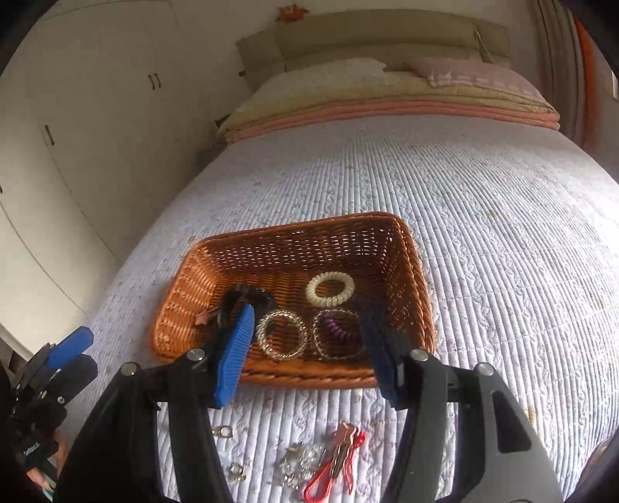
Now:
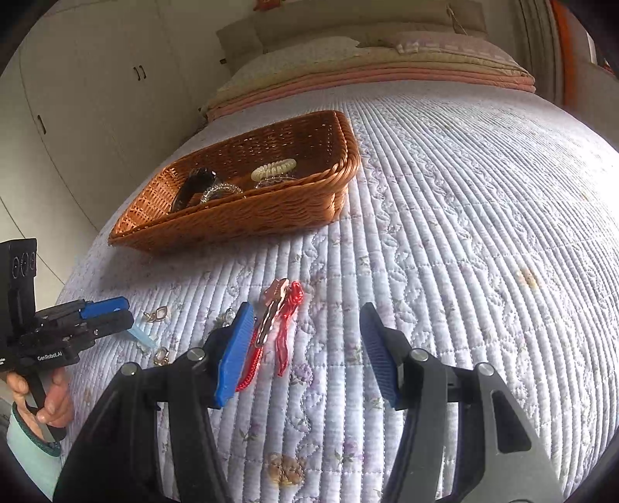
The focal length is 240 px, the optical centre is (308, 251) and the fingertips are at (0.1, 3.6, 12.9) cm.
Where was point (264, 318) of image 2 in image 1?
[334, 457]
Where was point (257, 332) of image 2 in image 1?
[330, 465]
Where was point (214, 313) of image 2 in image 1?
[284, 442]
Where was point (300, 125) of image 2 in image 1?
[354, 227]
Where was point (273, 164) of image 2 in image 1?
[330, 282]
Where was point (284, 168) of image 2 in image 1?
[345, 298]
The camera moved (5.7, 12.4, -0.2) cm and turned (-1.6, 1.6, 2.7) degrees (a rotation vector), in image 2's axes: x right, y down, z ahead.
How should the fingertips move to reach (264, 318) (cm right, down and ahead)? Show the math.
In image 1: (334, 457)
Lens distortion: too large to triangulate
Depth ≈ 15.4 cm
Right of the camera ≈ -3.0 cm
Down from the camera ≈ 4.5 cm
From the fingertips = (right, down, depth) - fingertips = (-3.0, 4.5, 15.4) - (0.1, 3.6, 12.9) = (-3.1, 0.9, 2.5) cm
Between the fingers? no
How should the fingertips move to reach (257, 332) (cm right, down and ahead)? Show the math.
In image 1: (330, 465)
Lens distortion: too large to triangulate
Depth ≈ 15.1 cm
Right of the camera ≈ -3.4 cm
Down from the camera ≈ 5.4 cm
From the fingertips = (right, down, depth) - fingertips = (-3.4, 5.4, 15.1) - (0.1, 3.6, 12.9) = (-3.5, 1.8, 2.2) cm
Between the fingers? no
